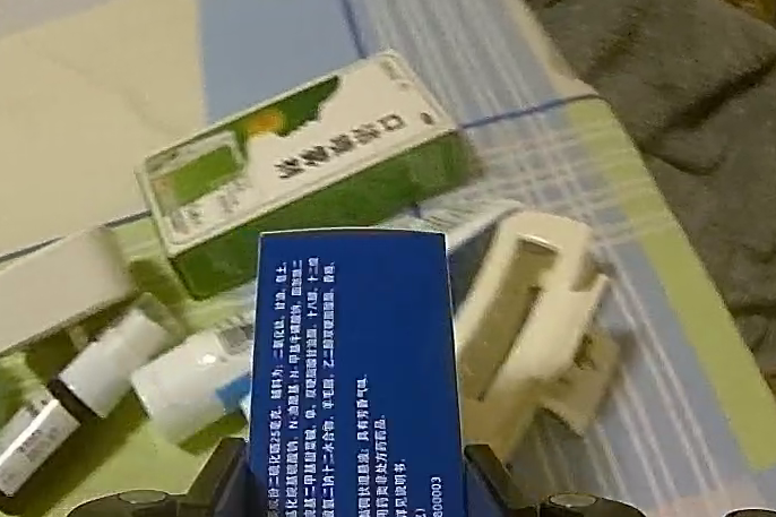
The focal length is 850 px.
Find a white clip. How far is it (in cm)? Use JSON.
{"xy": [540, 316], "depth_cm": 25.3}
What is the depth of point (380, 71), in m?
0.330
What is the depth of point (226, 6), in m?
0.428
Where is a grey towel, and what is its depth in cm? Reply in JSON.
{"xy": [732, 112], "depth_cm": 63.9}
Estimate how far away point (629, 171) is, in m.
0.319
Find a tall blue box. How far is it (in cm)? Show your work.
Location: (353, 384)
Endpoints: (247, 463), (463, 463)
Size in pixels = 463 - 247 = 216 px
Actual size ~ 3.3 cm
Depth = focal length * actual size / size in pixels = 850 * 3.3 / 216 = 13.0 cm
